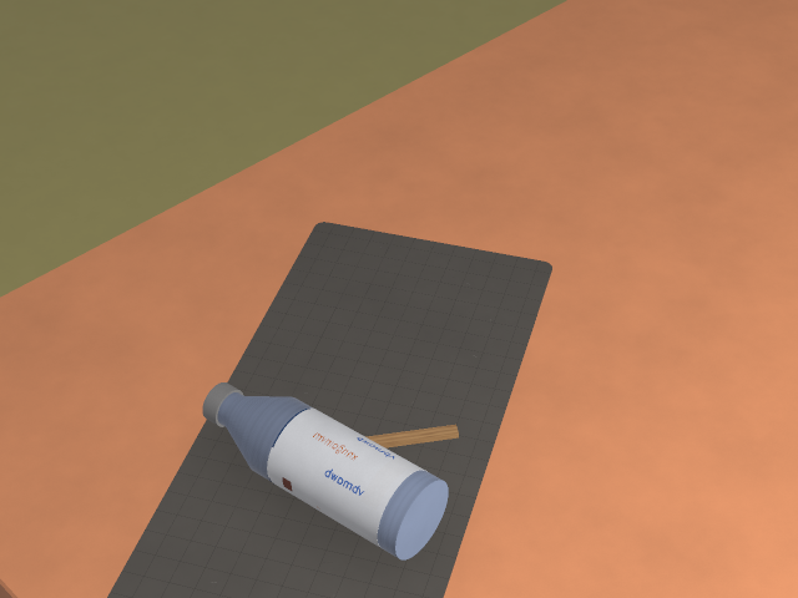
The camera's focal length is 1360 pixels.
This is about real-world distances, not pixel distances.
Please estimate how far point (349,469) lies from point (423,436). About 4 inches.
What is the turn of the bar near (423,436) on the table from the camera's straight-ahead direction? About 80°.
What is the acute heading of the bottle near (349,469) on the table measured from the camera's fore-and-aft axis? About 52°.
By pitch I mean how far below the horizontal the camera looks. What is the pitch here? About 41°.
